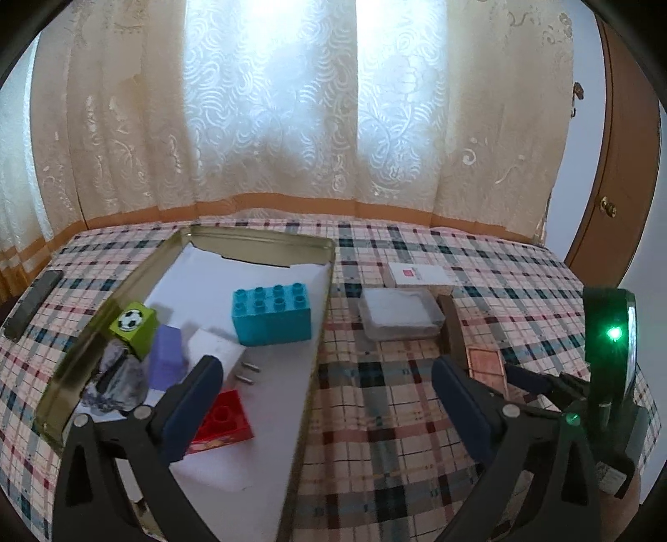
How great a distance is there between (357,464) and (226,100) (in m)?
0.466

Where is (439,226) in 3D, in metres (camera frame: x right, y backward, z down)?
(0.223, -0.458, -0.117)

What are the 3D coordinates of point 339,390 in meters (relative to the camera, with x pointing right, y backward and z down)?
(0.011, -0.189, 0.083)

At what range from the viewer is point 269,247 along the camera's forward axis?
29.3 cm

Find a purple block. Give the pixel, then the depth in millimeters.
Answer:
[166, 354], 149 millimeters

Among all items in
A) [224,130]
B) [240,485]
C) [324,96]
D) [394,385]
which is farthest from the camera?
[224,130]

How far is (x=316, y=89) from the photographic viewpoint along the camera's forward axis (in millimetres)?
286

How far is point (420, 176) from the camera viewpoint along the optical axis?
384 mm

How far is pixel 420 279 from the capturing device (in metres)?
0.275

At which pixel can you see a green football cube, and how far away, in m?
(133, 322), 0.173 m

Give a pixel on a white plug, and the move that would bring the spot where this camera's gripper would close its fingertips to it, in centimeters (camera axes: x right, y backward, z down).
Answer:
(214, 346), offset (-8.7, -5.1, 1.3)

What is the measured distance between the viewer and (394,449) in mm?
153

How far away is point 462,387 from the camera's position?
0.077 m

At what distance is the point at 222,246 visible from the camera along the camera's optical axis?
0.986 feet

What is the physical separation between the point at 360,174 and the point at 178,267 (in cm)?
31.4

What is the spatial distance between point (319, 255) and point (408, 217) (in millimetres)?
244

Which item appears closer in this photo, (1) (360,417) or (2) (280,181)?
(1) (360,417)

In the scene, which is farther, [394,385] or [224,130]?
[224,130]

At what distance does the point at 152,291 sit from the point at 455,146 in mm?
499

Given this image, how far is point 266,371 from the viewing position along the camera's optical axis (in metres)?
0.193

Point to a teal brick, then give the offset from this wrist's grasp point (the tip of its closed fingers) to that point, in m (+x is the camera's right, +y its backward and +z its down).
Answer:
(273,315), offset (-0.041, -0.065, -0.011)

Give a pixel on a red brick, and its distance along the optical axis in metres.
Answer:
(220, 420), 0.140 metres
